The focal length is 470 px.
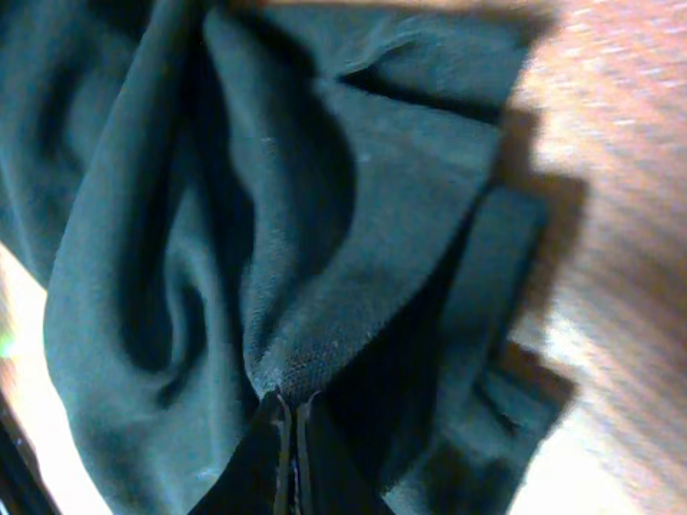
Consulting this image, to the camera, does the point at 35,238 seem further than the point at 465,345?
Yes

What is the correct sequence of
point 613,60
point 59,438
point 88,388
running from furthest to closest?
point 59,438
point 88,388
point 613,60

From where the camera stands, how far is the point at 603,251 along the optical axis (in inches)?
4.11

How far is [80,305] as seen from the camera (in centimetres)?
12.6

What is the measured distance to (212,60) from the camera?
0.422ft

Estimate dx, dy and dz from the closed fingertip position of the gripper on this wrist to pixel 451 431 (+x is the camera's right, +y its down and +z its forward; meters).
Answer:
(0.036, 0.008, 0.022)

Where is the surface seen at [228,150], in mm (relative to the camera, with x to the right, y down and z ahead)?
(-34, -31, 132)

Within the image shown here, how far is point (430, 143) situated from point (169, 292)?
83 millimetres

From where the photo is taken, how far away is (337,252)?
11.5 centimetres

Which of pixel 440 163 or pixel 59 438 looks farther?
pixel 59 438

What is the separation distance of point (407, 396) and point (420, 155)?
5.8 cm

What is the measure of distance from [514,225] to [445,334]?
29 mm

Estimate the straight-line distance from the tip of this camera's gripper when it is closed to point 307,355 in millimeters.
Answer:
16

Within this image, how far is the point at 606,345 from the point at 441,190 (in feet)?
0.159

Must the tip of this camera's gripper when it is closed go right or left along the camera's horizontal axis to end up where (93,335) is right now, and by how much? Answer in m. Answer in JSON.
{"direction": "left", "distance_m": 0.061}

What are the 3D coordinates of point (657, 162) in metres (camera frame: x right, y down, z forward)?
(0.062, -0.019, 0.098)

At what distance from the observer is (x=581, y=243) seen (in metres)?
0.106

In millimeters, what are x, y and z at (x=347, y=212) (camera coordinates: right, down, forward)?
(1, -11, 118)

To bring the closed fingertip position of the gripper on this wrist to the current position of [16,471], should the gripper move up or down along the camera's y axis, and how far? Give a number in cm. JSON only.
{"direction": "down", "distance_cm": 9.2}

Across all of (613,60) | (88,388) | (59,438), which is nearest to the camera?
(613,60)

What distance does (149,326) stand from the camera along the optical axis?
0.131 meters

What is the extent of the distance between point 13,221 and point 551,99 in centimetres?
17.6

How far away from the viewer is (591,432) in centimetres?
11.0

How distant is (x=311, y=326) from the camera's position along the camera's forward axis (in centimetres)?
10.8

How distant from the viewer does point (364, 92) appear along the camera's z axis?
11.8 centimetres

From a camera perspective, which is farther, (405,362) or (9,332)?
(9,332)

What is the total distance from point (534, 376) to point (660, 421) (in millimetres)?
24
